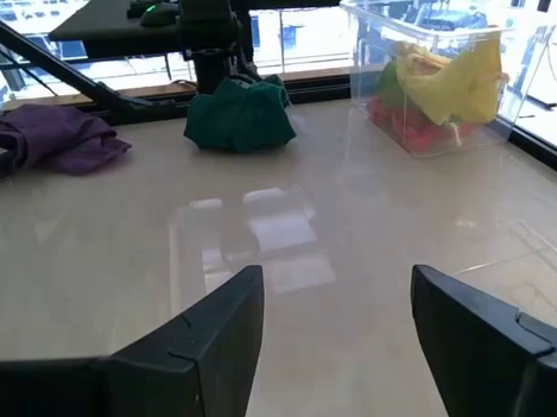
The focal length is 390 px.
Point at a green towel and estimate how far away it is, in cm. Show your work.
Position in the image: (239, 122)
Edges: (188, 117), (285, 112)
Size in pixels = sqrt((285 - 188)**2 + (117 - 112)**2) = 97 px
Physical size ~ 12.0 cm
Distance = focal length * physical size / size in pixels = 390 * 12.0 / 97 = 48.2 cm
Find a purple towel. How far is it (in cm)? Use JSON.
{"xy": [51, 137], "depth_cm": 44.7}
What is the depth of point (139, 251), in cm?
34.6
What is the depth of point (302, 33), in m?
2.80
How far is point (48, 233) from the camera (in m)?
0.37
